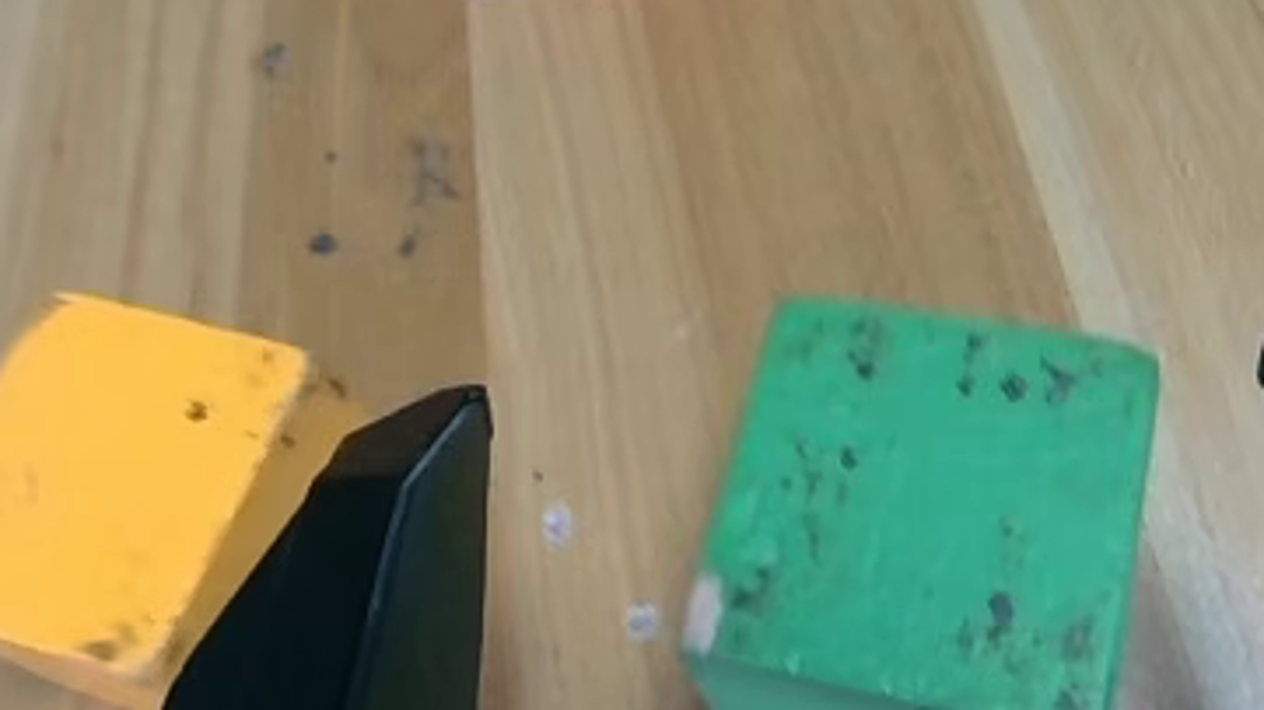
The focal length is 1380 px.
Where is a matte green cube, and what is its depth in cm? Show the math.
Position in the image: (926, 547)
Edges: (711, 510), (1130, 594)
Span in the image = √((1130 - 711)² + (594 - 510)²) = 427 px
Physical span ≈ 3.9 cm
Distance = focal length · physical span / span in the image = 1380 · 3.9 / 427 = 12.6 cm
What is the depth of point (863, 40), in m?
0.214
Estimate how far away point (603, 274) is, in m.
0.200
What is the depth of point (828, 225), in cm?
19.7
